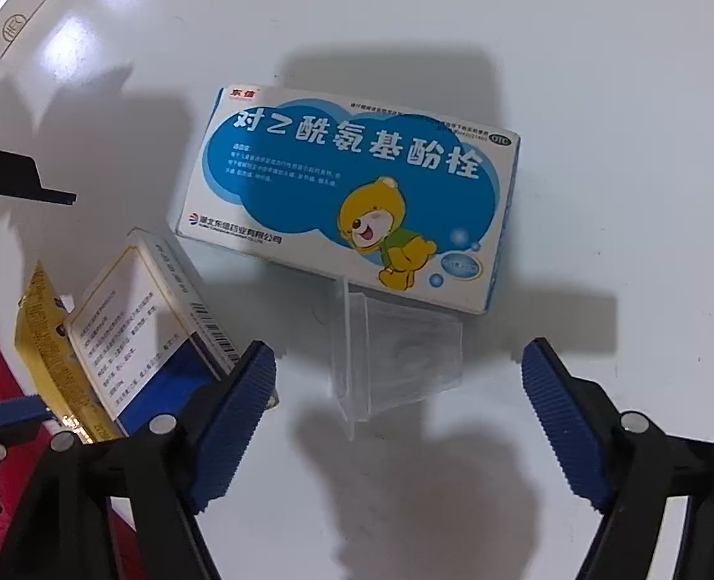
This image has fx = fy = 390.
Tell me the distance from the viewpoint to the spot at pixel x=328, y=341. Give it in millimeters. I'd say 139 mm.
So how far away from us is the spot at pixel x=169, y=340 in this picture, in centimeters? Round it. The depth is 13 cm.
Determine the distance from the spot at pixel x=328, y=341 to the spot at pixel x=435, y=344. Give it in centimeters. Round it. My estimate is 4 cm.
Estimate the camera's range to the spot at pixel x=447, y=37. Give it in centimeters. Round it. 14 cm or so.
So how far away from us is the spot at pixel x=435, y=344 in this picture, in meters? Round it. Close to 0.13 m.
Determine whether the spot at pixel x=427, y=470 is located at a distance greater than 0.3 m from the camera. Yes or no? no
